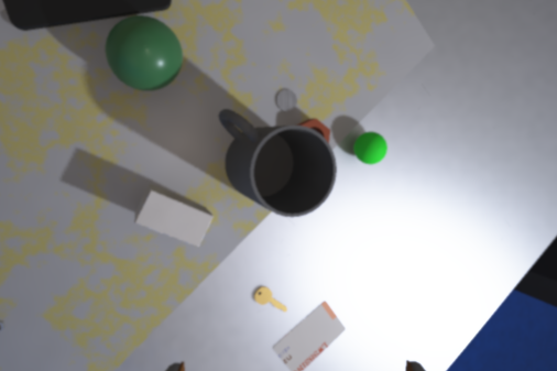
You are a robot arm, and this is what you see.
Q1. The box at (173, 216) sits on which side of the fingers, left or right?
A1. Left.

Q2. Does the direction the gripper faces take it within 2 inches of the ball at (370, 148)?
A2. No.

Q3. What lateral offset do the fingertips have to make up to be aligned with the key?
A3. 1.3 inches left.

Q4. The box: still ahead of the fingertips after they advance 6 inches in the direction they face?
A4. Yes.

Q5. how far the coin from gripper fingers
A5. Approx. 14.7 inches.

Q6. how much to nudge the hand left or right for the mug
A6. 0.7 inches left.

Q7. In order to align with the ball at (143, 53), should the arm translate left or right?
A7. Left.

